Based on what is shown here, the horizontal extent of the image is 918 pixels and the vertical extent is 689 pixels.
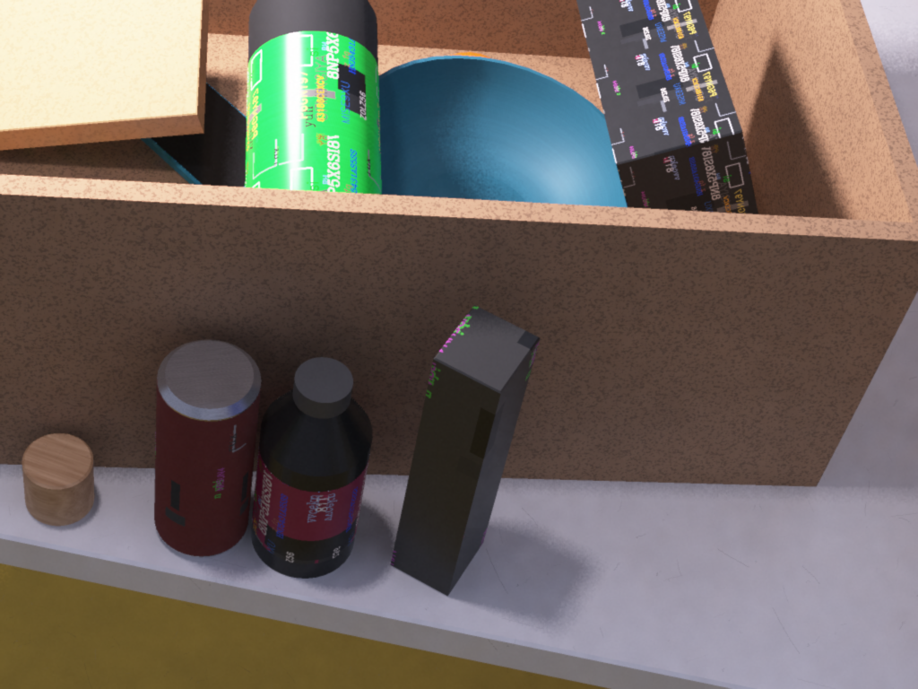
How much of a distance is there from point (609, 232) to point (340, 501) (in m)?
0.203

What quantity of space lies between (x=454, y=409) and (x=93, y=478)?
0.232 m

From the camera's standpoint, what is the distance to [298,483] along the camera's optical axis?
901 mm

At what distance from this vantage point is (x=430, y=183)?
1.094m

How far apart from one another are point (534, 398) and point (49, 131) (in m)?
0.374

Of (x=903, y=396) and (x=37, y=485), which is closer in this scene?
(x=37, y=485)

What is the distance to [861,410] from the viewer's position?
111.1cm

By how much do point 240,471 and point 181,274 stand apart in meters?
0.113

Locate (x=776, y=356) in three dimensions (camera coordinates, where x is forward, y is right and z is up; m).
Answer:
(0.963, 0.177, -0.007)

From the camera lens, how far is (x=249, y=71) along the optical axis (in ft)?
3.251

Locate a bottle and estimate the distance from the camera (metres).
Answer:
(311, 473), 0.894 metres

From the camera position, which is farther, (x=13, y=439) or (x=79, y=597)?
(x=79, y=597)

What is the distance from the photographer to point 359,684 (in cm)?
196.1

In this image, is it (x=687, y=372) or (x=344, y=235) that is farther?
(x=687, y=372)

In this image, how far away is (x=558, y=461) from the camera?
1.025 meters

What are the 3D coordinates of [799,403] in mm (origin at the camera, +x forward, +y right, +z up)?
(998, 197, -34)

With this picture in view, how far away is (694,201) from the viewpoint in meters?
0.967

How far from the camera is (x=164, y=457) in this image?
35.73 inches
